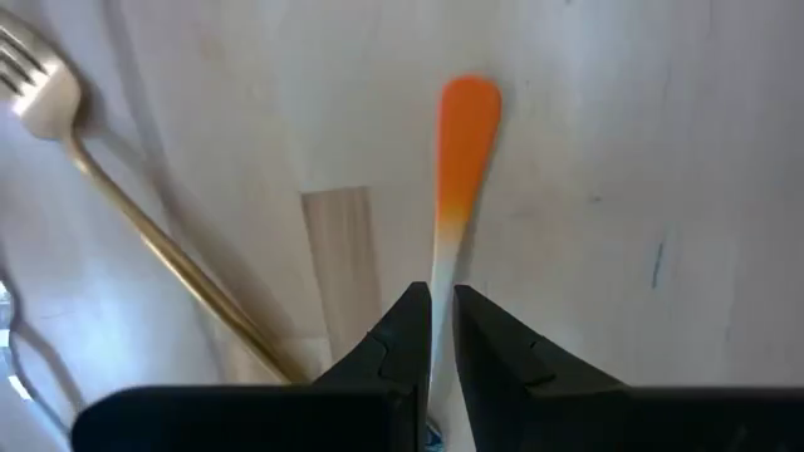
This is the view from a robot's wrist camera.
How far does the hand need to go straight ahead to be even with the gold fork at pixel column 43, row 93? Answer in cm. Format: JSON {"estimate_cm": 4.1}
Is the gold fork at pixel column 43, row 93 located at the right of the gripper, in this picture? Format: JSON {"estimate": false}
